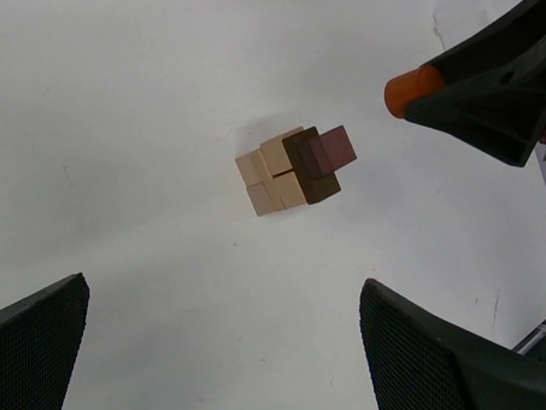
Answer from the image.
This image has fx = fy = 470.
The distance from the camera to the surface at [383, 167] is 58.4 centimetres.
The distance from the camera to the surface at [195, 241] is 42.1 centimetres.
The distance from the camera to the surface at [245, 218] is 45.7 centimetres.
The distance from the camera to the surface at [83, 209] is 36.8 centimetres.
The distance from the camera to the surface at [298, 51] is 53.4 centimetres.
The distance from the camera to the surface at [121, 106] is 40.2 centimetres.
